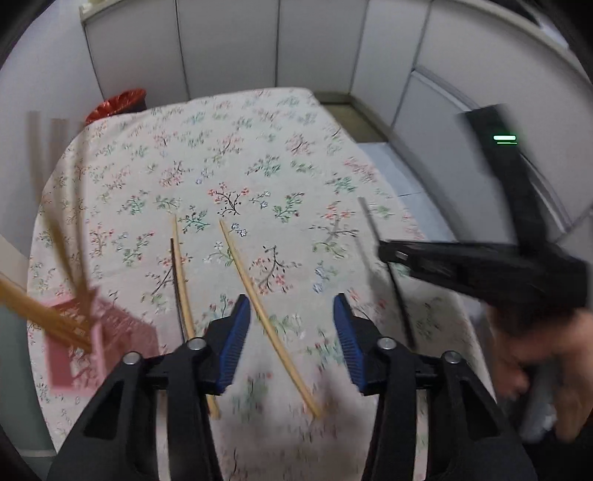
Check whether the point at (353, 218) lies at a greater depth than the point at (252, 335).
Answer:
Yes
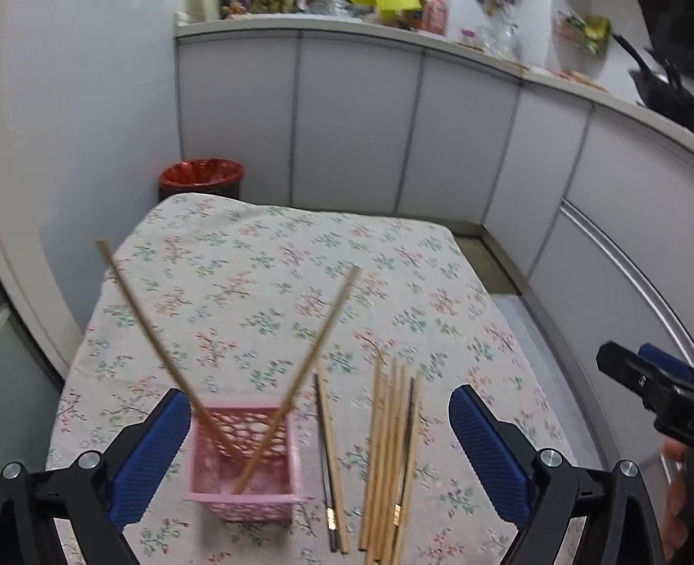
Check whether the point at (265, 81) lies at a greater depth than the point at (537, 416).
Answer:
Yes
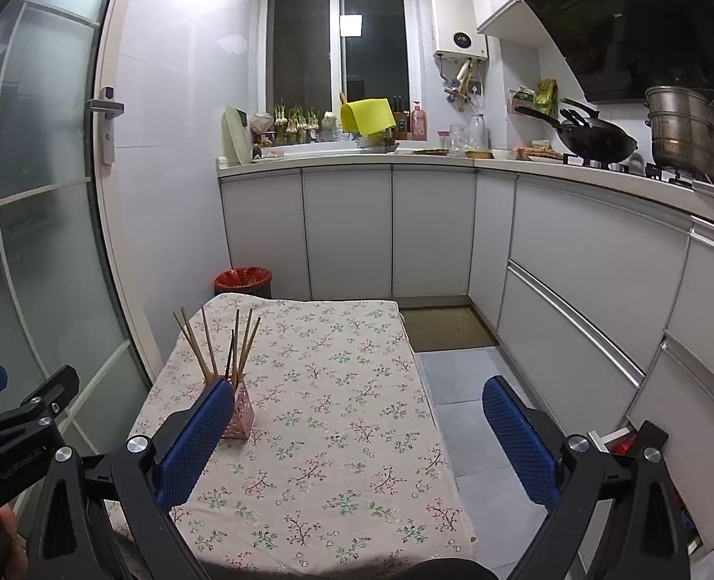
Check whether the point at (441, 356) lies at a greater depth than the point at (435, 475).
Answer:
Yes
